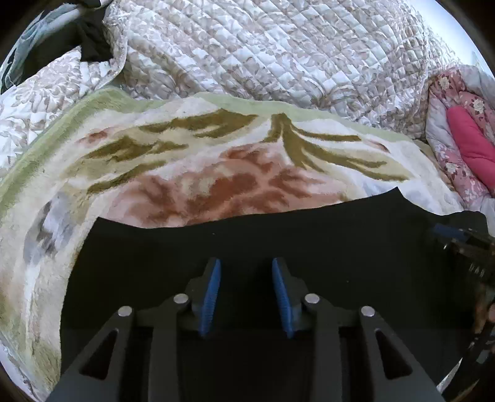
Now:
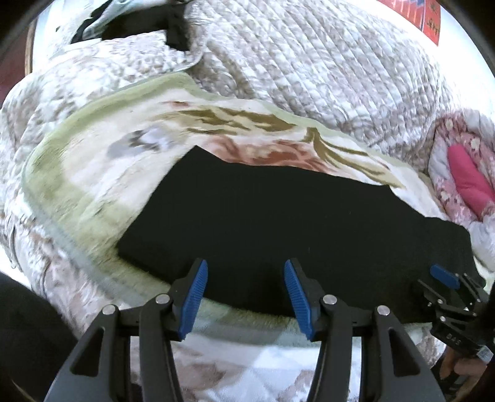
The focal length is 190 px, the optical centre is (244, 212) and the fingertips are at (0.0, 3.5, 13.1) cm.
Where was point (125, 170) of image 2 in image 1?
[31, 294]
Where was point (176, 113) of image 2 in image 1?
[82, 159]
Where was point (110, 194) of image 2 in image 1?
[31, 330]
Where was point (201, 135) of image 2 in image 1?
[107, 193]
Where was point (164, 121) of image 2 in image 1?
[69, 181]
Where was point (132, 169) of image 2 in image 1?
[35, 294]
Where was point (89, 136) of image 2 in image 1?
[6, 231]
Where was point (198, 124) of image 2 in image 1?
[110, 167]
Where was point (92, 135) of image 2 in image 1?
[8, 229]
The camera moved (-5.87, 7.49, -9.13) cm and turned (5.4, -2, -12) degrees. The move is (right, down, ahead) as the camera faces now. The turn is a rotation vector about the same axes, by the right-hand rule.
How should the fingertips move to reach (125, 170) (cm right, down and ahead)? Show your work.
Match in image 1: (31, 294)
Lens distortion: too large to triangulate
Estimated depth ≈ 15.9 cm
Right of the camera ≈ -11.8 cm
Down from the camera ≈ -4.2 cm
From the fingertips = (right, down, depth) - fingertips = (-11.8, -4.2, 15.9) - (0.0, 3.5, 13.1) = (-11.8, -7.7, 2.8) cm
Is that point where the fingertips would close? no
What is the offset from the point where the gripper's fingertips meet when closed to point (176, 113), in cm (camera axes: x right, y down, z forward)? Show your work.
Match in image 1: (82, 159)
Lens distortion: too large to triangulate
Estimated depth ≈ 26.2 cm
Right of the camera ≈ -11.1 cm
Down from the camera ≈ -16.0 cm
From the fingertips = (right, down, depth) - fingertips = (-11.1, -16.0, 26.2) - (0.0, 3.5, 13.1) = (-11.1, -19.5, 13.1) cm
Is that point where the fingertips would close? no
